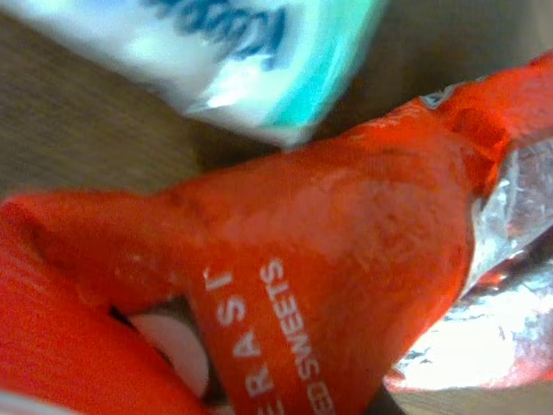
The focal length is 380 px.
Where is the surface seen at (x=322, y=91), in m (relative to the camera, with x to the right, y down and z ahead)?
(0.010, -0.026, 0.082)

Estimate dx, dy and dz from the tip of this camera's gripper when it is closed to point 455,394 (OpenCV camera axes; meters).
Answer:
(0.089, 0.062, 0.093)

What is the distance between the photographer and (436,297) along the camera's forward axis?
0.074 m

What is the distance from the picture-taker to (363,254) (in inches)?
2.68

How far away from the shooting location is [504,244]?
0.088 metres

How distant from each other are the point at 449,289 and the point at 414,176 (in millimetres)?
25

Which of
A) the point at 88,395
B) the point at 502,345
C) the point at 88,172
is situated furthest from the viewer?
the point at 502,345

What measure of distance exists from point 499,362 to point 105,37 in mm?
126

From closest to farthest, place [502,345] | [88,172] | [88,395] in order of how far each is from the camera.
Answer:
[88,395] → [88,172] → [502,345]

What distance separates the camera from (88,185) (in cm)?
7.2

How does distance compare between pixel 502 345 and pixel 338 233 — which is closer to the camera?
pixel 338 233

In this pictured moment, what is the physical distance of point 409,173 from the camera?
76mm

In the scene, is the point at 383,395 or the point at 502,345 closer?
the point at 383,395

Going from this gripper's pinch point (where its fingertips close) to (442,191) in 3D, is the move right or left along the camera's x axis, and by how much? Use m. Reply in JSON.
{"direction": "right", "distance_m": 0.032}

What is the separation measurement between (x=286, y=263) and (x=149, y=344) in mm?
25

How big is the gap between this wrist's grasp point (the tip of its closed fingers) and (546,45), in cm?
12.9

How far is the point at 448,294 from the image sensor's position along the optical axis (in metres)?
0.077

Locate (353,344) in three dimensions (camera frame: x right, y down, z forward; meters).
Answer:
(0.013, 0.024, 0.064)

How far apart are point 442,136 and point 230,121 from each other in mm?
48

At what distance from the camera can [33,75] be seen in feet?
0.204

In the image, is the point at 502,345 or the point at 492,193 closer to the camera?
the point at 492,193

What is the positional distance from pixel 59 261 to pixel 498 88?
0.340ft

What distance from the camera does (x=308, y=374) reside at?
0.061 m

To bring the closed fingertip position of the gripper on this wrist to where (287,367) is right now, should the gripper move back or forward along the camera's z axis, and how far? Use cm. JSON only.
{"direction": "back", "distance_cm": 3.5}

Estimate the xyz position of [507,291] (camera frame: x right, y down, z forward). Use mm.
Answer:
(63, 23, 100)

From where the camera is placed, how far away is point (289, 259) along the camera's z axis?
6.2 cm
